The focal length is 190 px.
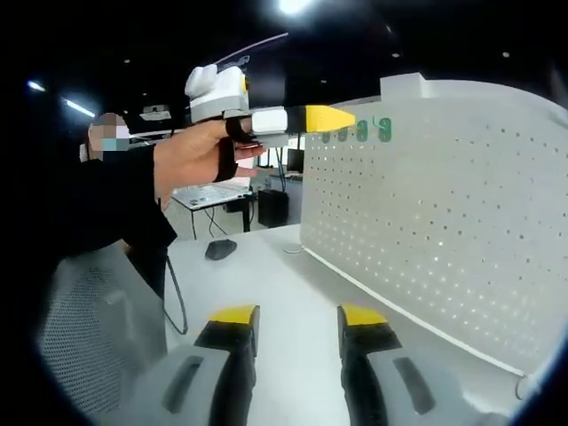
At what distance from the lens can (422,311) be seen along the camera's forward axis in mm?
240

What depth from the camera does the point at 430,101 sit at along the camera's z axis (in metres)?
0.187

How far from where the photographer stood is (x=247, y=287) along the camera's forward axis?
35.7cm

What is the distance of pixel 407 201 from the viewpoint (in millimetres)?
262

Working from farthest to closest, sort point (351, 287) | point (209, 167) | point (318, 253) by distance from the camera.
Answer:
point (318, 253) → point (351, 287) → point (209, 167)

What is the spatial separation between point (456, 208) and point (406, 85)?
113.64 inches

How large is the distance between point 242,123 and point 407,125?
24.6 centimetres

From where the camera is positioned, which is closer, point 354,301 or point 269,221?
point 354,301

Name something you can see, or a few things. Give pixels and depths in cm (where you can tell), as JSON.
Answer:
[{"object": "dark computer mouse", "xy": [220, 249], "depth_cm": 47.0}, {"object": "white worktop", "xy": [284, 293], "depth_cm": 34.9}, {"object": "dark sleeve", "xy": [106, 204]}]

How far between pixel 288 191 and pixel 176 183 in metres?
2.492

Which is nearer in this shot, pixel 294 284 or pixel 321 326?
pixel 321 326

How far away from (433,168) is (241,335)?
297mm

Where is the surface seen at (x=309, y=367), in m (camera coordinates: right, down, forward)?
(0.018, 0.198, 0.190)

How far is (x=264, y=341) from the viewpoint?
0.765ft

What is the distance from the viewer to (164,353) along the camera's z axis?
16.6 centimetres

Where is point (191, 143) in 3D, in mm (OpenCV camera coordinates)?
(-109, -79, 164)

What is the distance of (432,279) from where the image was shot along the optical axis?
0.751ft

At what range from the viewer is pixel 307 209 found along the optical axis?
0.503 metres
